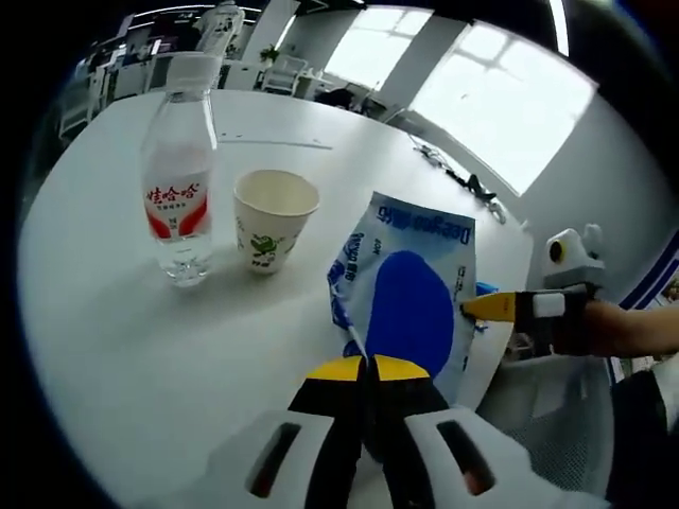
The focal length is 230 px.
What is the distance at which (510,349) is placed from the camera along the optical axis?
1482 mm

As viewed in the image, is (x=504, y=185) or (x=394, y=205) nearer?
(x=394, y=205)

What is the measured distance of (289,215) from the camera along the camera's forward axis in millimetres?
152

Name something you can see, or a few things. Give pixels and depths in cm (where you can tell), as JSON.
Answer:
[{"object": "blue-and-white packet", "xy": [408, 292]}, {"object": "clear water bottle", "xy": [180, 180]}, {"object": "paper cup", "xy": [274, 221], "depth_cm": 15.2}, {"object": "white table", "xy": [127, 350]}]

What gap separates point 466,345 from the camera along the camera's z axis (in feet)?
0.56

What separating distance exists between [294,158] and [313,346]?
348mm

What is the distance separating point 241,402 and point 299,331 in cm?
8.1

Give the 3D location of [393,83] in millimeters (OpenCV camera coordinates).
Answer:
(419, -2389, 2289)

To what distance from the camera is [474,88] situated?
171.1 centimetres

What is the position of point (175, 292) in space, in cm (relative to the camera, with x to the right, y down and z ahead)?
(-16.0, 2.6, 14.3)

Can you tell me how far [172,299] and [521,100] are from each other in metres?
2.78

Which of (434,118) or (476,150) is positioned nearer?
(476,150)

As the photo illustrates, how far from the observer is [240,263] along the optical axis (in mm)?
196

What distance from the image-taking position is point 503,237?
766mm

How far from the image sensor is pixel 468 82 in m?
1.73

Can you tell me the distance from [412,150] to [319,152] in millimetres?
682

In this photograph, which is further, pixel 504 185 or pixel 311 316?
pixel 504 185

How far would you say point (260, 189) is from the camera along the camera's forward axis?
0.581 feet
